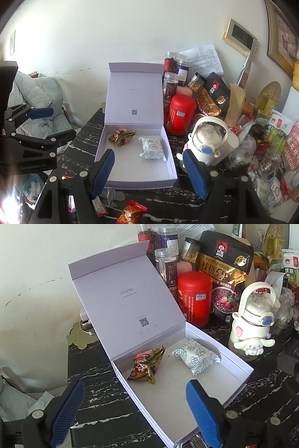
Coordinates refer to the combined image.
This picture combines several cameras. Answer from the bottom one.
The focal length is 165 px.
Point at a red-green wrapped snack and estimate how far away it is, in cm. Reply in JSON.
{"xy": [144, 366], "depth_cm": 34.7}
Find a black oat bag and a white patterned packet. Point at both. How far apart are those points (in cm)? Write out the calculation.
Black oat bag: pixel (223, 271), depth ≈ 39.9 cm
White patterned packet: pixel (197, 358), depth ≈ 33.0 cm
Gap across the image ≈ 26.3 cm
Depth gap = 39.9 − 33.0 = 6.9 cm
Straight-line distance = √(gap across the image² + depth gap²) = √(26.3² + 6.9²) = 27.2 cm
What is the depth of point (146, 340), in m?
0.39
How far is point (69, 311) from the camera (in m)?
0.58
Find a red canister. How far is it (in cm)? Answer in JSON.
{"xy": [194, 298], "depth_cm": 41.6}
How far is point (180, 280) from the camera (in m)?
0.42
